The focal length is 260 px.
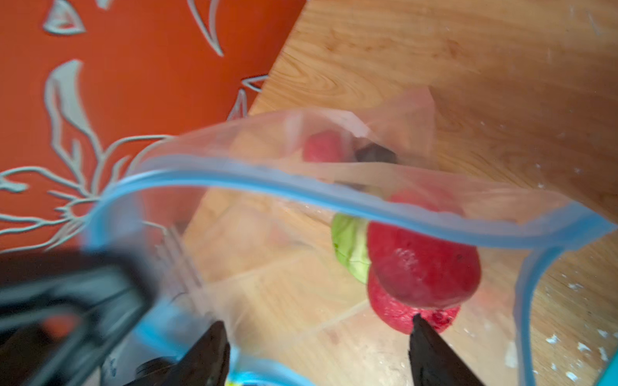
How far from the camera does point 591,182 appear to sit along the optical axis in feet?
0.70

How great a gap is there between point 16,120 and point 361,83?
1.511 ft

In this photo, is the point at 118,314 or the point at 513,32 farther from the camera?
the point at 513,32

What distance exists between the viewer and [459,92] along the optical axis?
0.947ft

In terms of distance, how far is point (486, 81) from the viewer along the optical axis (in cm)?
27.4

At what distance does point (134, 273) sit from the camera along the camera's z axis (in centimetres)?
6.8

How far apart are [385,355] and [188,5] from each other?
0.53 metres

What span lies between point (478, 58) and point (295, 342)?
15.38 inches

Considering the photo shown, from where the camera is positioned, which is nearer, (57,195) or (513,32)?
(513,32)

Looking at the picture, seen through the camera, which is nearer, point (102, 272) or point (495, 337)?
point (102, 272)

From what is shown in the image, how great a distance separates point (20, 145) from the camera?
0.37m

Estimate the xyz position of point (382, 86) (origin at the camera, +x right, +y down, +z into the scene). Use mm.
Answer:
(101, -136, 347)

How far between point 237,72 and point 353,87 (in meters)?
0.26

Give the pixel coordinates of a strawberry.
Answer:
(420, 269)

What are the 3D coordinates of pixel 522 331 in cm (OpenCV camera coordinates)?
(18.3, 11.0, 22.0)

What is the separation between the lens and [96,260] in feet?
0.21

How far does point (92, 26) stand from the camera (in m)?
0.35

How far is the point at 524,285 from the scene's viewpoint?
22.7cm
